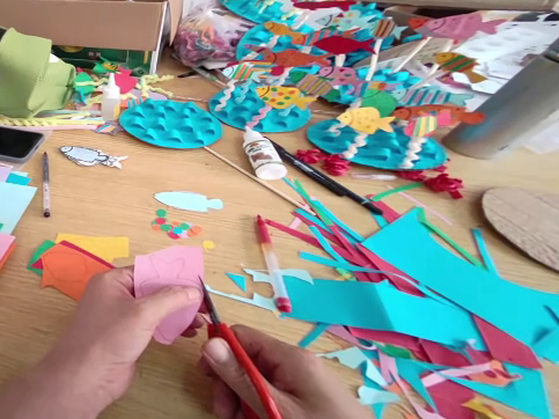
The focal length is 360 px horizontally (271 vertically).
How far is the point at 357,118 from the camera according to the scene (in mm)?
531

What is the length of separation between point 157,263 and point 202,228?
131 millimetres

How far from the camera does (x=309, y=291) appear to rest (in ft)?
1.34

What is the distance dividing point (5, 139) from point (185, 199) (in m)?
0.30

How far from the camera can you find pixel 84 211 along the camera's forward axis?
0.38 metres

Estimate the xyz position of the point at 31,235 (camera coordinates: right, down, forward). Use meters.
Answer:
(-0.233, 0.052, 0.338)

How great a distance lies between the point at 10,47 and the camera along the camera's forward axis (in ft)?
0.87

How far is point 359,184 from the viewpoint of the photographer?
54.6 cm

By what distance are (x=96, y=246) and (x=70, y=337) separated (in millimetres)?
147

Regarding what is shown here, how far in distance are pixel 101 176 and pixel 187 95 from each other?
0.29 m

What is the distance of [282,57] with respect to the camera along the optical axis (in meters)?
0.57

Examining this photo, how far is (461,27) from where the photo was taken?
0.61 meters

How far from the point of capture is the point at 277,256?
1.409 ft

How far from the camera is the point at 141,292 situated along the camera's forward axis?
0.937 feet

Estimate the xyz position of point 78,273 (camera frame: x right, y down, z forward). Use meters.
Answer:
(-0.172, 0.091, 0.335)

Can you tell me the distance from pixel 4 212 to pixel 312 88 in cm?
45.5

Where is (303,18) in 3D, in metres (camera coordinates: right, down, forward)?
(0.059, -0.412, 0.649)
